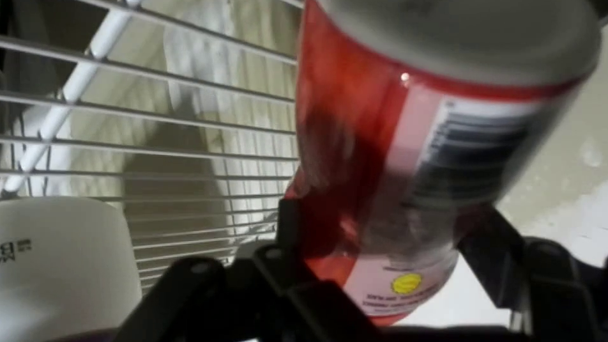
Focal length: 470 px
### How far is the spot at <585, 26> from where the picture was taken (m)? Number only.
0.099

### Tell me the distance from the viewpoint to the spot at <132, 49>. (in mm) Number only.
729

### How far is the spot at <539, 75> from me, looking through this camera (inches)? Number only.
3.6

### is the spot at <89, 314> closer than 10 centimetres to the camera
nope

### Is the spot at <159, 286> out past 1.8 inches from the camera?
yep

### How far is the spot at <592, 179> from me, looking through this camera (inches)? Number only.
11.9

